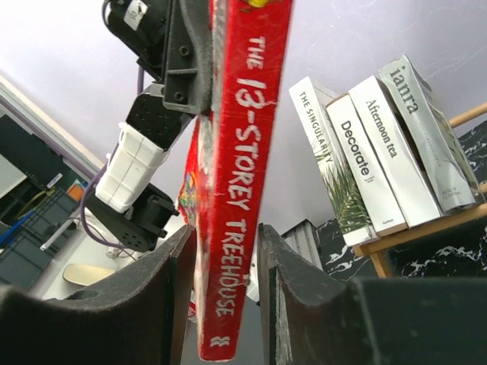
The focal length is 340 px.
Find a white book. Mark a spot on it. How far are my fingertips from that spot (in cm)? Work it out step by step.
Where the fingertips would meet: at (224, 231), depth ≈ 14.9 cm
White book: at (403, 171), depth ≈ 46.3 cm
Forward = object depth - fingertip depth = 46.3 - 14.9 = 31.4 cm
Right of the fingertips ≈ 22.6 cm
Down from the fingertips ≈ -4.3 cm
Distance = √(forward² + right² + down²) = √(31.4² + 22.6² + (-4.3)²) = 38.9 cm
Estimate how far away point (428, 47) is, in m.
0.684
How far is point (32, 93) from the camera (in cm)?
73.5
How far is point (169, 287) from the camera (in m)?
0.100
